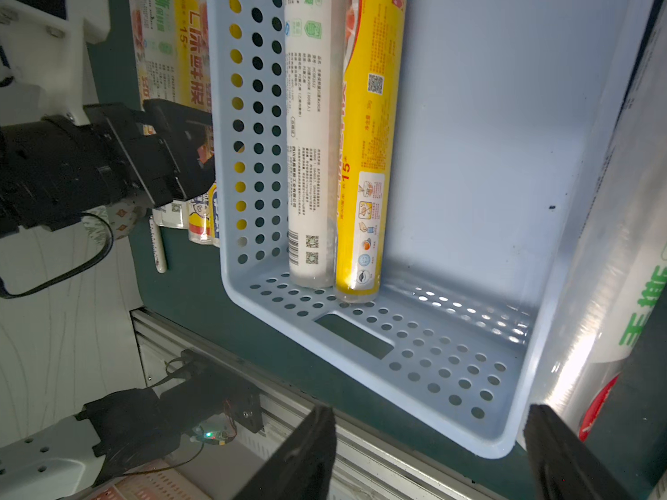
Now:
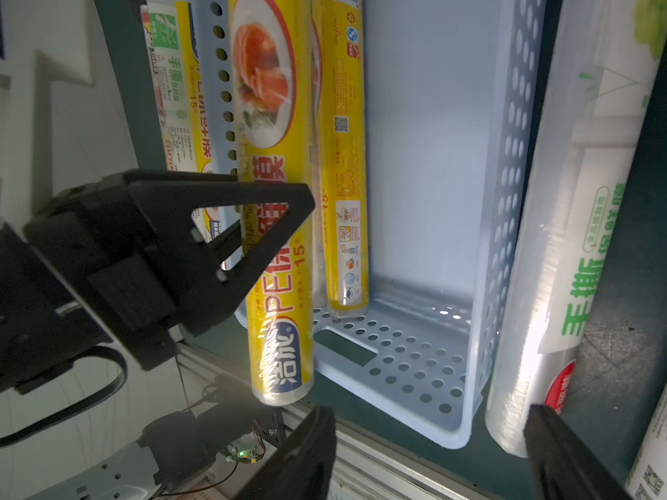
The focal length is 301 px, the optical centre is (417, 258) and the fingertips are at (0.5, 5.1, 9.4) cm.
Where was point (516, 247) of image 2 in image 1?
[578, 246]
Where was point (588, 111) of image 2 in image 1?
out of view
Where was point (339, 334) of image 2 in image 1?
[348, 320]
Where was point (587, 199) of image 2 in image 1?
out of view
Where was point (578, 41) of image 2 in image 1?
out of view
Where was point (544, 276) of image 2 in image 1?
[609, 280]
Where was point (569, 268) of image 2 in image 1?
[641, 274]
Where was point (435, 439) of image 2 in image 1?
[468, 446]
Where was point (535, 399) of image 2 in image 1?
[575, 409]
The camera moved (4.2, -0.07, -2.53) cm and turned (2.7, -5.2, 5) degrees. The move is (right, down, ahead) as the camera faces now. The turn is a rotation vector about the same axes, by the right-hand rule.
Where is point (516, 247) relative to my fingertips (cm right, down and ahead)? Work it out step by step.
Same point in image 1: (578, 246)
Lens distortion: small
Corrected for the turn = (578, 246) rotated by (-2.7, 5.2, -5) degrees = (613, 244)
Disparity in x = 613 - 516 = 97 px
Pixels from centre = 613 - 417 = 196 px
Depth = (focal length * move right - pixels from centre * move ahead) / disparity = (301 * 4.2 - 196 * (-2.53)) / 97 = (1264.2 - (-495.88)) / 97 = 1760.08 / 97 = 18.1 cm
Right of the camera = (x - centre x) * depth / focal length = (516 - 417) * 18.1 / 301 = 6.0 cm
Down from the camera = (y - centre y) * depth / focal length = (247 - 258) * 18.1 / 301 = -0.7 cm
Offset = (right, down, depth) - fingertips = (6.0, -0.7, 18.1) - (0.5, 5.1, 9.4) = (5.5, -5.8, 8.7) cm
Between the fingers? no
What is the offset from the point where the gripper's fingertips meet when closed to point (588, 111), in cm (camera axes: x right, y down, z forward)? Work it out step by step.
Same point in image 1: out of view, so can't triangulate
Estimated depth: about 14.3 cm
Right of the camera: about 8.1 cm
Down from the camera: about -6.5 cm
Offset = (right, down, depth) - fingertips = (8.1, -6.5, 14.3) - (0.5, 5.1, 9.4) = (7.6, -11.6, 4.9) cm
Between the fingers? no
